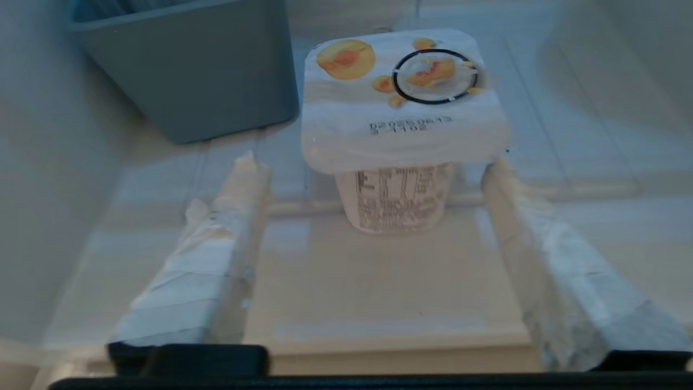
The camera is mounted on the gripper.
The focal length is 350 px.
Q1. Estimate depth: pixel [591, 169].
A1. 17.1 centimetres

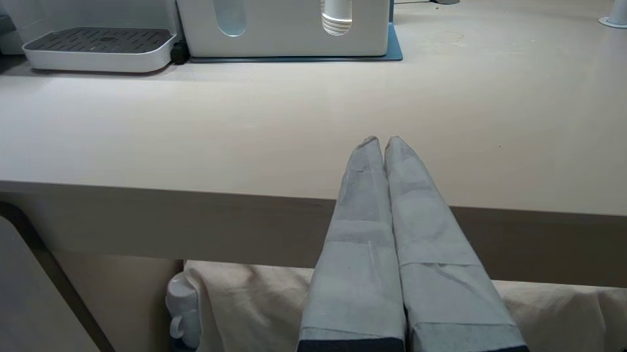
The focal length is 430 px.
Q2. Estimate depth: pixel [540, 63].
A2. 55.2 centimetres

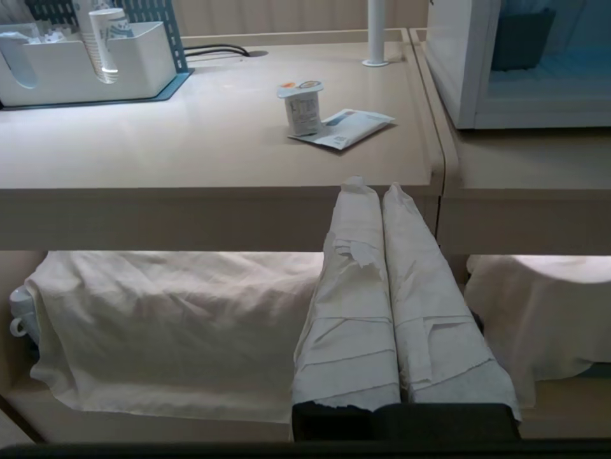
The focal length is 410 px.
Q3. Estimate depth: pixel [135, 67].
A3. 71.8 centimetres

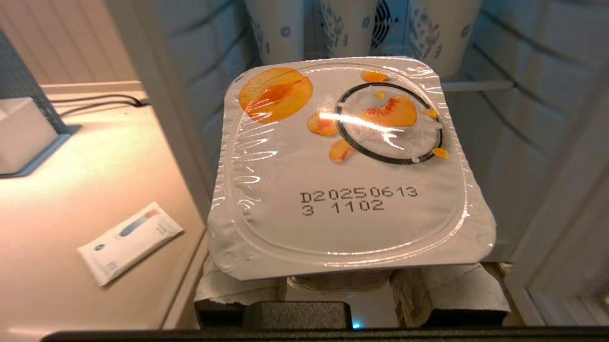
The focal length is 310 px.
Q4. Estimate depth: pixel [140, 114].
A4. 77.3 centimetres

